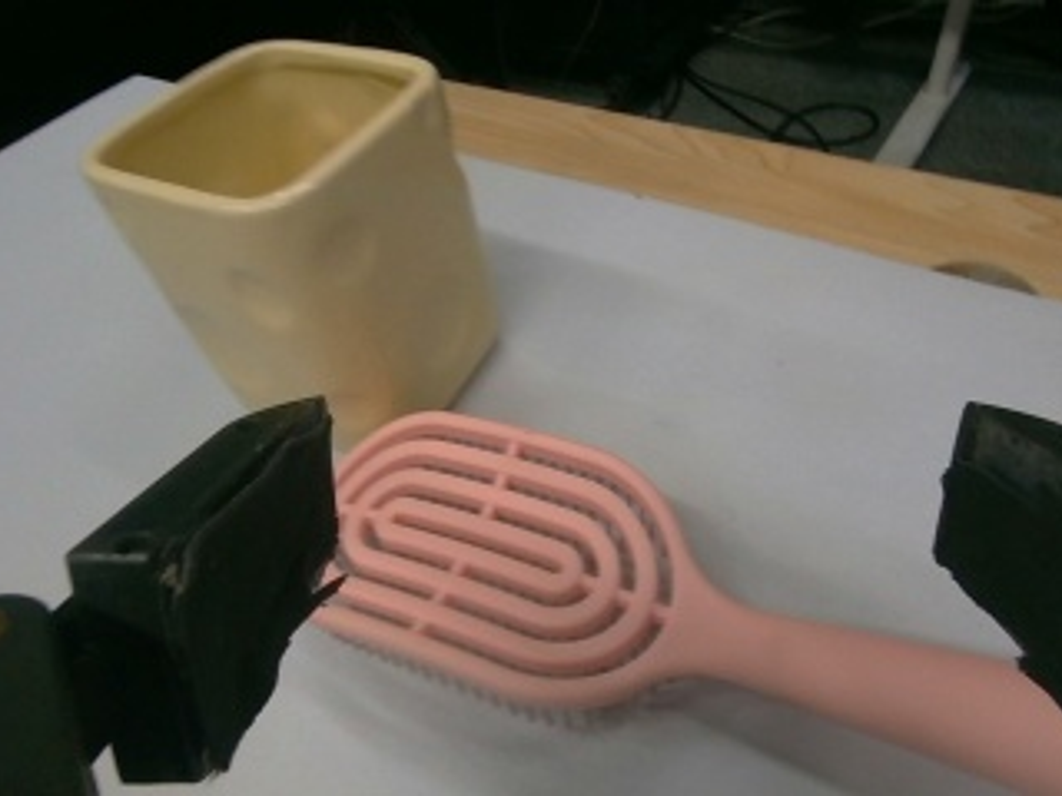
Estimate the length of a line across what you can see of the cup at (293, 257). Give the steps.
Physical size ≈ 10.1 cm
Edge pixels: (189, 331), (453, 147)
Apparent size = √((453 − 189)² + (331 − 147)²) = 322 px
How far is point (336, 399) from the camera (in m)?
0.222
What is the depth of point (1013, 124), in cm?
138.1
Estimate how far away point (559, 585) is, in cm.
18.5
